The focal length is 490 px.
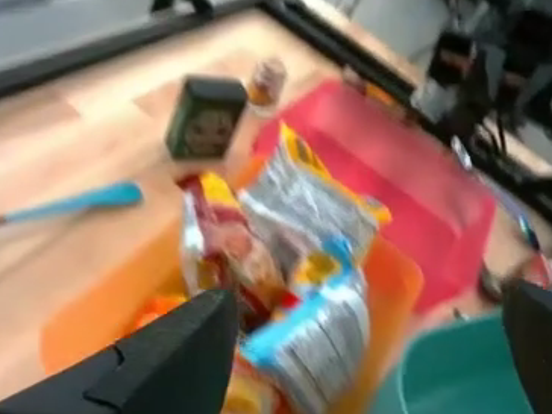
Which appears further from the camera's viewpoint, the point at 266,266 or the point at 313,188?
the point at 313,188

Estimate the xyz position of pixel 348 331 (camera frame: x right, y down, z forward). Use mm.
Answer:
(46, 79, 309)

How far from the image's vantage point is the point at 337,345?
0.307m

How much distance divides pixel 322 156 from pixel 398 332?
0.871ft

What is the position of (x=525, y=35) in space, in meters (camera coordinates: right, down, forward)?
(0.269, -0.185, 0.505)

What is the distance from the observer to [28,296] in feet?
1.187

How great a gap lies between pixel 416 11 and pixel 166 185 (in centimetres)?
378.8

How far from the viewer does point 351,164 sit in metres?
0.607

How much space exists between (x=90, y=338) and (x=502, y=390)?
1.208 ft

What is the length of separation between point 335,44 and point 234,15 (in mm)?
164

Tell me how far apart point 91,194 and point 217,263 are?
0.509 ft

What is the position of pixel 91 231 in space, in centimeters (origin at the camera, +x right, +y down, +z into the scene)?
(-14.7, 2.0, 41.3)

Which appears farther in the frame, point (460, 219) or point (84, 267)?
point (460, 219)

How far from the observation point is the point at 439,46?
54.4 cm

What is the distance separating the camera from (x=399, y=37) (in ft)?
10.812

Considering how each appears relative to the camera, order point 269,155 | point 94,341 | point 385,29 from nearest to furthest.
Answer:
point 94,341
point 269,155
point 385,29

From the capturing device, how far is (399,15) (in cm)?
353.8

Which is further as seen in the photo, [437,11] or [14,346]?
[437,11]

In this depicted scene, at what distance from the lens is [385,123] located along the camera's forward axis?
23.26 inches

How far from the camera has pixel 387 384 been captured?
29.1cm

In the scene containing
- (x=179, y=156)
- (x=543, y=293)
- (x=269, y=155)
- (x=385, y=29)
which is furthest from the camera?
(x=385, y=29)

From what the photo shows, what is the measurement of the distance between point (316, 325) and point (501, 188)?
1.773ft

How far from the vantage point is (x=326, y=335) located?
298mm
